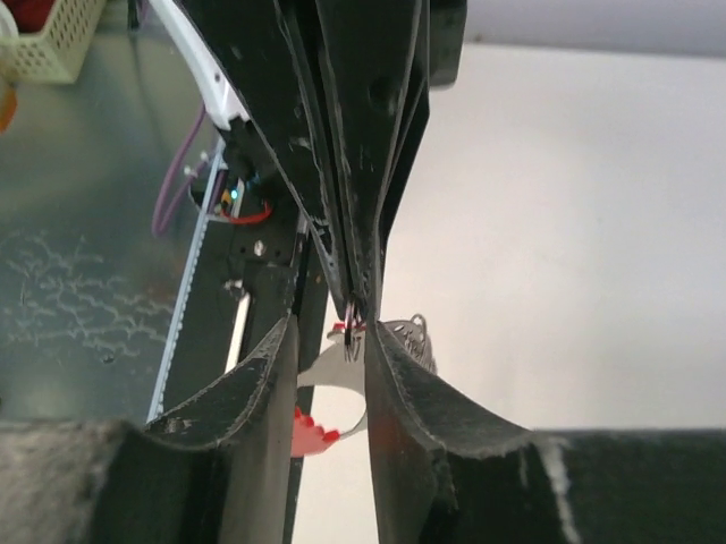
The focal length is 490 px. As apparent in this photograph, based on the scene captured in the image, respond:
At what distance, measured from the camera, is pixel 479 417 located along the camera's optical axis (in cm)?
7.8

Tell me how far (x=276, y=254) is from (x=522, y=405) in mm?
302

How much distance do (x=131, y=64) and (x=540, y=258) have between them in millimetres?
594

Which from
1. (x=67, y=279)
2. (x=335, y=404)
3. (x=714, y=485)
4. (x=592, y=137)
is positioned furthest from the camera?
(x=592, y=137)

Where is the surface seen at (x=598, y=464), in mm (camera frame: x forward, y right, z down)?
(33, 15, 13)

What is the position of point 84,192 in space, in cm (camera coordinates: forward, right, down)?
(57.8, -34.2, -9.8)

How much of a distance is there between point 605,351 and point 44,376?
58.6 centimetres

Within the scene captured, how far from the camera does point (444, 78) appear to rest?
15.7 centimetres

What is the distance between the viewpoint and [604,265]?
549 millimetres

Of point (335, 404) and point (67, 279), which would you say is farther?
point (67, 279)

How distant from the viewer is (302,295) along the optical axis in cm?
54.1

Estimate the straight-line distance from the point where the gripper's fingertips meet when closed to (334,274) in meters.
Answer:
0.016

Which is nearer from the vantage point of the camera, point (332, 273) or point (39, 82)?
point (332, 273)

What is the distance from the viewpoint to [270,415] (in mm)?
77

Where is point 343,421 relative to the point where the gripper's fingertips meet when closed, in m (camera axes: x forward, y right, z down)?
(0.340, -0.010, 0.132)

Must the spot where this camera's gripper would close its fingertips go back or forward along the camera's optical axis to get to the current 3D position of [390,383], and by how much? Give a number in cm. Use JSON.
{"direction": "back", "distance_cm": 5.4}

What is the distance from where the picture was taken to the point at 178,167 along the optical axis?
592mm

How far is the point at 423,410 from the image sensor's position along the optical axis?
81 millimetres

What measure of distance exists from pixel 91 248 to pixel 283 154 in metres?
0.517

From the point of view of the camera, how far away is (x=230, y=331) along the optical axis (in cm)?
51.6

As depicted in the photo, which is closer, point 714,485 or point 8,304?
point 714,485

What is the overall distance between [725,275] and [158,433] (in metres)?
0.636

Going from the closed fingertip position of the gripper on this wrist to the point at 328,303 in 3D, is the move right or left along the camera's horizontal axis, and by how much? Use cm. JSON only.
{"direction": "left", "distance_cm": 2.9}

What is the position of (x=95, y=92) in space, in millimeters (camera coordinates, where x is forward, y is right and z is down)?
(636, -361, -243)

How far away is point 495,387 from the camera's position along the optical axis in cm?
50.2

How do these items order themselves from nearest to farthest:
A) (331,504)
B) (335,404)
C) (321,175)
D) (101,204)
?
1. (321,175)
2. (331,504)
3. (335,404)
4. (101,204)

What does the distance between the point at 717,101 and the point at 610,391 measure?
406mm
